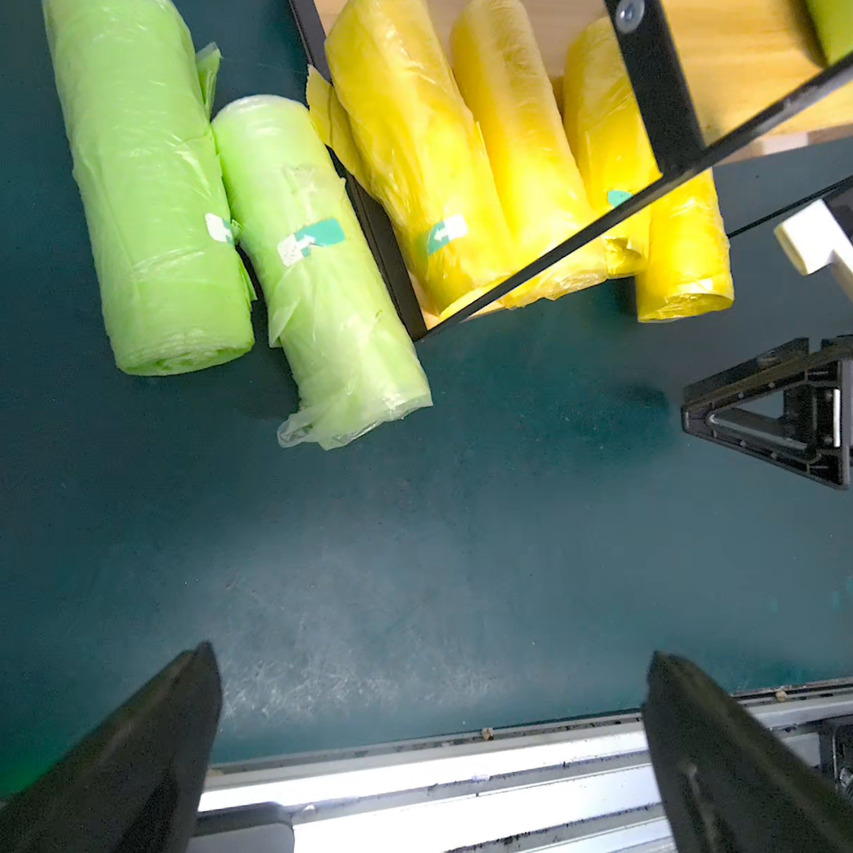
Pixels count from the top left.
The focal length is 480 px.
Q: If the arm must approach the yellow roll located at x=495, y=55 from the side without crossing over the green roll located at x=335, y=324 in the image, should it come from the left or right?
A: Right
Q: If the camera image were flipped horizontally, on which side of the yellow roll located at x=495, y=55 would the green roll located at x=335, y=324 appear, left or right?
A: Right
